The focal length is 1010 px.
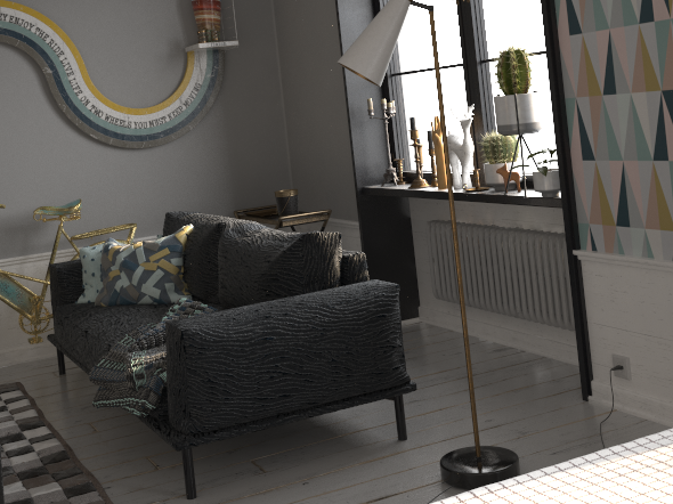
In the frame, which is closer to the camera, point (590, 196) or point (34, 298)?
point (590, 196)

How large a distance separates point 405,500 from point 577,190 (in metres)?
1.41

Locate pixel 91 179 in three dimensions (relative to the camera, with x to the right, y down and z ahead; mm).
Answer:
(-1441, -423, 5910)

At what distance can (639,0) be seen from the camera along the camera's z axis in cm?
349

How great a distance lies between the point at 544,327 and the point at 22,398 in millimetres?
2498

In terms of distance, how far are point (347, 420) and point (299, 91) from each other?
2595mm

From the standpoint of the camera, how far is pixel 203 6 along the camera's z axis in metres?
5.93

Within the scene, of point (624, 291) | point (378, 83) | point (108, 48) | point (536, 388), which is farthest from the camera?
point (108, 48)

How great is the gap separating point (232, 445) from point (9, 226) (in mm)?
2408

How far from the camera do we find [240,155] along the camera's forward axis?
6.31 metres

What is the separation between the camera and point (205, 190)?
623 centimetres

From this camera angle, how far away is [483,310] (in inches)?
207

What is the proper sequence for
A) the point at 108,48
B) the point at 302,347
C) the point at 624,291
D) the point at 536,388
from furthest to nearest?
the point at 108,48, the point at 536,388, the point at 624,291, the point at 302,347

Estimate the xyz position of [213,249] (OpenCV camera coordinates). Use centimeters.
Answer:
(-57, -1, 469)

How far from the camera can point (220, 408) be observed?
3.47 m

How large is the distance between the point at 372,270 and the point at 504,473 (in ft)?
7.97

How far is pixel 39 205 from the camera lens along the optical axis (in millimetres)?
5790

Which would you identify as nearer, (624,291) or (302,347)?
(302,347)

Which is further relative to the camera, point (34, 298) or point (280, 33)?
point (280, 33)

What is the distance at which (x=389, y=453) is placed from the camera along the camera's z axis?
12.3 feet

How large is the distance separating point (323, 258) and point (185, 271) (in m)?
1.21

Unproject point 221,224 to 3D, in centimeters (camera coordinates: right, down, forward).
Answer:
(-53, -13, 465)

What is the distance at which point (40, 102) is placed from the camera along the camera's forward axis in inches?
226
